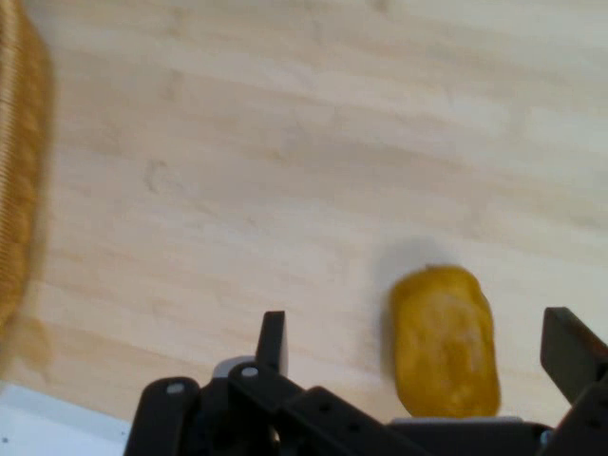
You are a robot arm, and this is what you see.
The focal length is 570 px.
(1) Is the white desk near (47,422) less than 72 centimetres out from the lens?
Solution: Yep
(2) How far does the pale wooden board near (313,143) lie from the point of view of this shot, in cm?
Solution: 38 centimetres from the camera.
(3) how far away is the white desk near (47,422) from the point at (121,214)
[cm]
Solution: Straight line: 14 centimetres.
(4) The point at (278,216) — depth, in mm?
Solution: About 371 millimetres from the camera.
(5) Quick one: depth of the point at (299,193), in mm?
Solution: I'd say 373 millimetres.
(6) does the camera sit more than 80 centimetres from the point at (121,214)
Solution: Nope
